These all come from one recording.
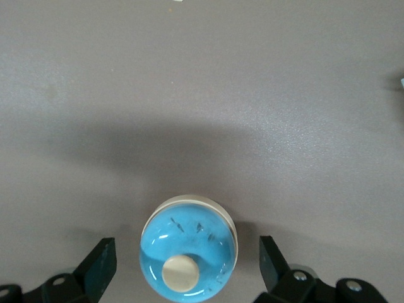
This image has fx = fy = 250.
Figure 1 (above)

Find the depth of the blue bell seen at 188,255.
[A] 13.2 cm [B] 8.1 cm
A
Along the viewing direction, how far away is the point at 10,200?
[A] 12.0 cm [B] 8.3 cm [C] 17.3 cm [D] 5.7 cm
C
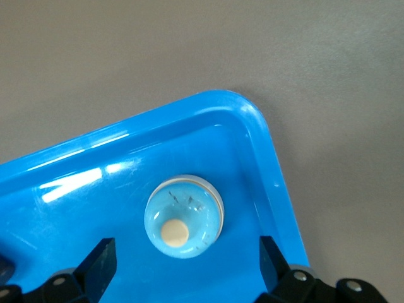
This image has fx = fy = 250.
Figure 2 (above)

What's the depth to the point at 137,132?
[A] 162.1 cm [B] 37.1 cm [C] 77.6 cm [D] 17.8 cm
D
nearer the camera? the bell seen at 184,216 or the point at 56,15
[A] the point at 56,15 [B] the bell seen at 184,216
B
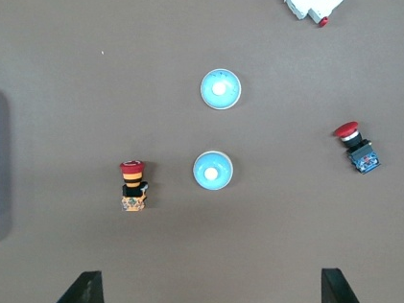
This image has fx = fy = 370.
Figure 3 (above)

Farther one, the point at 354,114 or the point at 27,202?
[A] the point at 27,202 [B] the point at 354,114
A
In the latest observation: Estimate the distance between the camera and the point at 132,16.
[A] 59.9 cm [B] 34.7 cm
A
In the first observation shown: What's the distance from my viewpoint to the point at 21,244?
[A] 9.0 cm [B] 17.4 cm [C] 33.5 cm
B
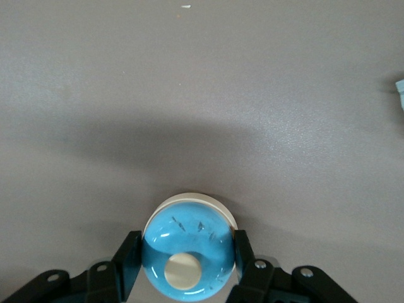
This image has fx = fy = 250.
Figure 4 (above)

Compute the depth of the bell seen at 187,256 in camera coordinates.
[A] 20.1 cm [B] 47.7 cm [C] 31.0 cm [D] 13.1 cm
D
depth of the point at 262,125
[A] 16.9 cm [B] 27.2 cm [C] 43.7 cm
A
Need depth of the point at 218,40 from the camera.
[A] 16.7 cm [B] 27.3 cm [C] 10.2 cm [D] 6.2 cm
A
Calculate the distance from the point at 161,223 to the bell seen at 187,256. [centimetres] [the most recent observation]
2.4 cm.
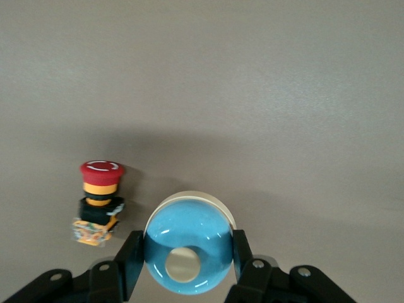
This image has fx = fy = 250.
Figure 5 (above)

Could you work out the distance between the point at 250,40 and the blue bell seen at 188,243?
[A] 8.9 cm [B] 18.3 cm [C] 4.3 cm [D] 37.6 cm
B
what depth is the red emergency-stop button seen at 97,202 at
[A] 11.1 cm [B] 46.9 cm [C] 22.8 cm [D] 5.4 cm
C
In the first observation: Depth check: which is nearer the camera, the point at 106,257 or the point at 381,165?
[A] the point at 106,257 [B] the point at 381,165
A
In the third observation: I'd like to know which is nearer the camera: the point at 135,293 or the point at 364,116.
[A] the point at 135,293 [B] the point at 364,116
B
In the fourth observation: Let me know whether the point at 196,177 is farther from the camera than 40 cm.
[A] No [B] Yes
A
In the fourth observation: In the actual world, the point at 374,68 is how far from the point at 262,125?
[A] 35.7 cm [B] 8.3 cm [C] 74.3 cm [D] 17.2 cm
B
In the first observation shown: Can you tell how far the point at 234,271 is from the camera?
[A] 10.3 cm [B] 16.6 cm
B
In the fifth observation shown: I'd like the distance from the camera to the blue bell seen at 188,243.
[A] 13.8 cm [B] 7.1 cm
A
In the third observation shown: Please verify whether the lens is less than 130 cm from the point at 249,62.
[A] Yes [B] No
A
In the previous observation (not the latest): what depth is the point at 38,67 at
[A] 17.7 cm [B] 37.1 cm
A
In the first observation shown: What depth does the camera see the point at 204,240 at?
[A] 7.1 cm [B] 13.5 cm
B
